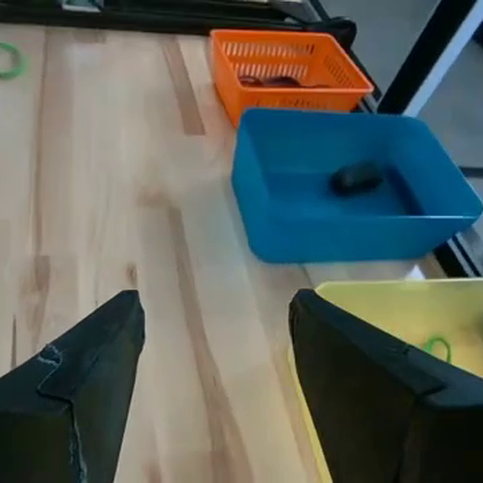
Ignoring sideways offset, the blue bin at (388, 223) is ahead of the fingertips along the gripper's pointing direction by 0.21 m.
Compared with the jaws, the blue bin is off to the right.
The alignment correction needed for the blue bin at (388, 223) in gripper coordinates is 0.14 m right and 0.05 m down.
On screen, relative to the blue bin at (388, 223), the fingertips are lower.
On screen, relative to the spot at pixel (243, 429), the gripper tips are higher.
